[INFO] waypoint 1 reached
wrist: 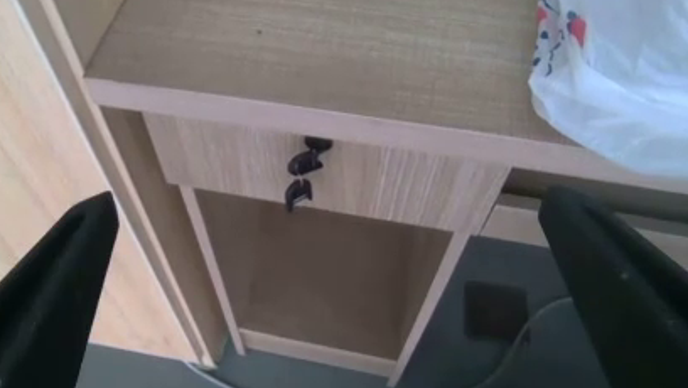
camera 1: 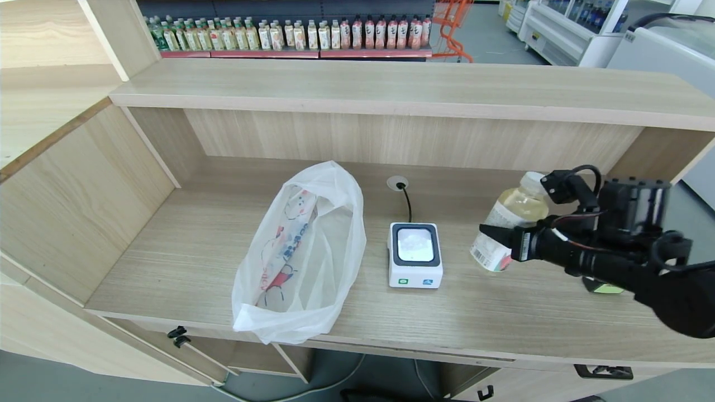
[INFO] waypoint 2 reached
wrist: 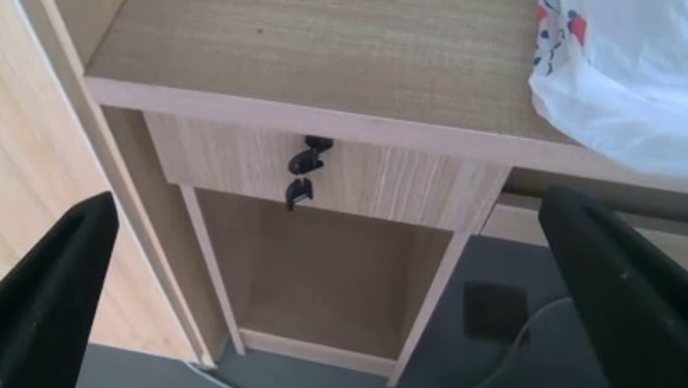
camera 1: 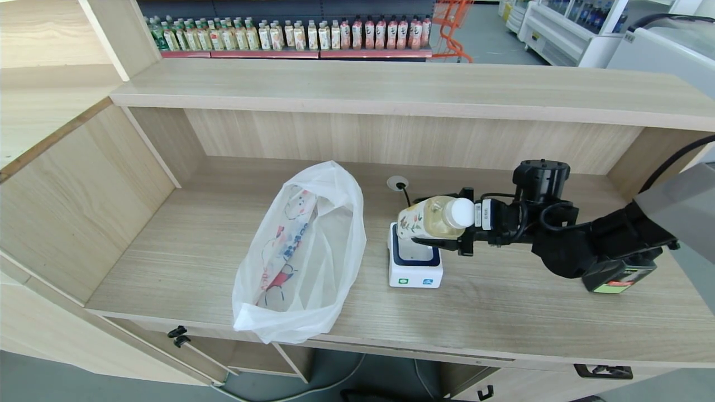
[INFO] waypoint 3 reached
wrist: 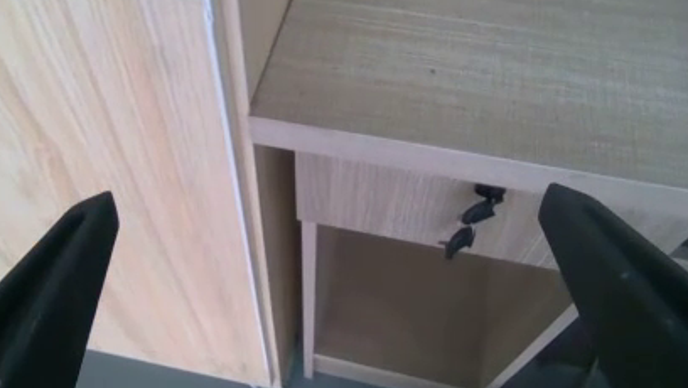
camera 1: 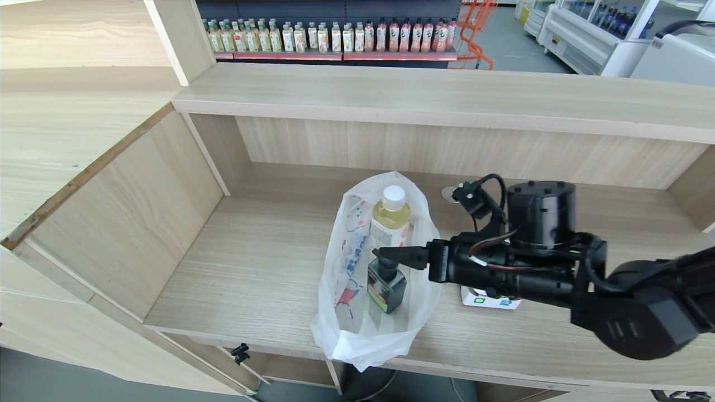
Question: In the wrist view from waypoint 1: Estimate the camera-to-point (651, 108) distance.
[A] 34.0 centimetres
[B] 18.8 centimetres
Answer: [A]

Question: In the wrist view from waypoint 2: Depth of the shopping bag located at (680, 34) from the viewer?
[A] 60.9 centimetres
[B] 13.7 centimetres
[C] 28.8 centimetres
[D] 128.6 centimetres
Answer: [C]

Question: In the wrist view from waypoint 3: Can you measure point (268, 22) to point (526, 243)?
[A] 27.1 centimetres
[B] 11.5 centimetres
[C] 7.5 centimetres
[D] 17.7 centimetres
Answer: [A]

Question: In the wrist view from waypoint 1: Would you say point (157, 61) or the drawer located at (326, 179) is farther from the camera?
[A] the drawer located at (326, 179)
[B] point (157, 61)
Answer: [A]

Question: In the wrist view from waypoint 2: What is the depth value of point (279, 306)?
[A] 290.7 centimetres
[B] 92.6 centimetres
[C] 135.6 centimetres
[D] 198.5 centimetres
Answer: [B]

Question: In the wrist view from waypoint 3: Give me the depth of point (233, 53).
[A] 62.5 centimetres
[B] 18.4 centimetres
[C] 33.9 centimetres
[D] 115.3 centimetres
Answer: [C]

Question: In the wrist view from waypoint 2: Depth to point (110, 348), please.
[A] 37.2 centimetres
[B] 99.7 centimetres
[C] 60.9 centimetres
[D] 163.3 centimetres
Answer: [B]

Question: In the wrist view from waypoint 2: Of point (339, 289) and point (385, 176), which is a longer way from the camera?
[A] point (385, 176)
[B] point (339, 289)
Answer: [B]

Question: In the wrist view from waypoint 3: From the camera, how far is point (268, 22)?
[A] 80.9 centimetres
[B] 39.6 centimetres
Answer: [B]

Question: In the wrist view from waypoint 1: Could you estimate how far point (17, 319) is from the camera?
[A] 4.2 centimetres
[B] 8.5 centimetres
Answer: [B]

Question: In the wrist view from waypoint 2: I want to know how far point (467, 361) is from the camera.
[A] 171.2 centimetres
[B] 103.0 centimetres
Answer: [B]

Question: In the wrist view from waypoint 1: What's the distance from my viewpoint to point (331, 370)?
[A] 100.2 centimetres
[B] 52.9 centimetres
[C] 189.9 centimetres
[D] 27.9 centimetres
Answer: [A]

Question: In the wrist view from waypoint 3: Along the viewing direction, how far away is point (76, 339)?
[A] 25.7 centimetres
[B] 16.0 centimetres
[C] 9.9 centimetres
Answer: [C]

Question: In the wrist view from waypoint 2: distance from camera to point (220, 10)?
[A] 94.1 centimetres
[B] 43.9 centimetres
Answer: [B]

